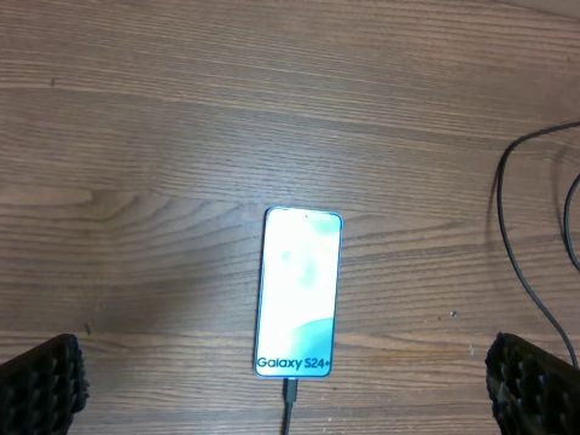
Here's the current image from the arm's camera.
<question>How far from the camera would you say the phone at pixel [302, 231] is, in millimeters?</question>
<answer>374 millimeters</answer>
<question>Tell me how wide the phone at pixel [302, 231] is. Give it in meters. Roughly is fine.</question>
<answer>0.07 meters</answer>
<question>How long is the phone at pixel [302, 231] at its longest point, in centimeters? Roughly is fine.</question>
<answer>16 centimeters</answer>
